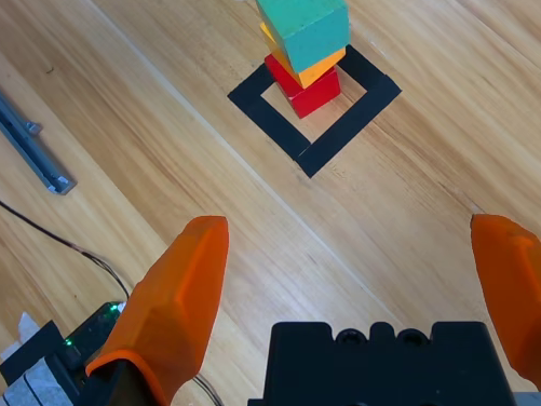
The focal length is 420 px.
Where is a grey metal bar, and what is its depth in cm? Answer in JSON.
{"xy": [21, 132], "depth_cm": 35.1}
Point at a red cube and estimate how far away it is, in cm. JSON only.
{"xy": [306, 99], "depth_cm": 32.0}
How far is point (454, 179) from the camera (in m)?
0.325
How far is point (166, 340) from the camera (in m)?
0.097
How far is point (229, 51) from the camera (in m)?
0.361
